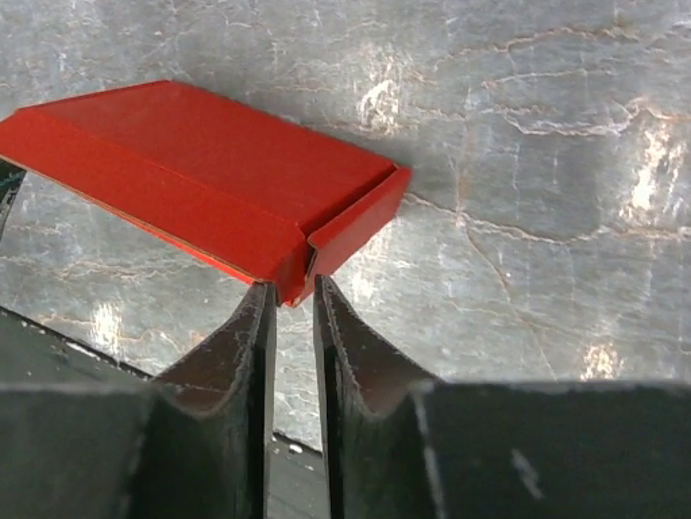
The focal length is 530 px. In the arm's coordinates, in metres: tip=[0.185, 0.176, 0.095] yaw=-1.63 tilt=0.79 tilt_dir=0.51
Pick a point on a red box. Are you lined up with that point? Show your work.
Red box: pixel (273, 200)
Spot straight below the gripper: (311, 276)
Error right in the image ≈ -0.016 m
Error up in the image ≈ 0.021 m
Image right, in the arm's axes = (cos(yaw), sin(yaw)) = (cos(-1.63), sin(-1.63)) = (-0.059, -0.998)
Image up, in the arm's axes = (-sin(yaw), cos(yaw)) = (0.998, -0.059)
Move = error right · image right + error up · image up = -0.016 · (-0.059, -0.998) + 0.021 · (0.998, -0.059) = (0.022, 0.015) m
Goal = tip + move = (0.185, 0.176) + (0.022, 0.015) = (0.207, 0.191) m
Length of the move = √(0.022² + 0.015²) = 0.027 m
Lined up (within 0.02 m)? 0.027 ≥ 0.02, so no
